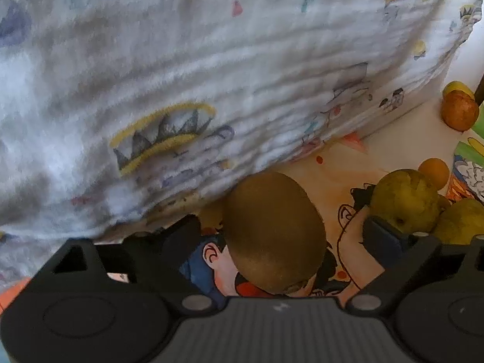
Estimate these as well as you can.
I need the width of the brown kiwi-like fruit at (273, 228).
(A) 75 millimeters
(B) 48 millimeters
B
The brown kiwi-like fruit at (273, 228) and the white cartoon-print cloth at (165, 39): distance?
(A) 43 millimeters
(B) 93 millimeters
B
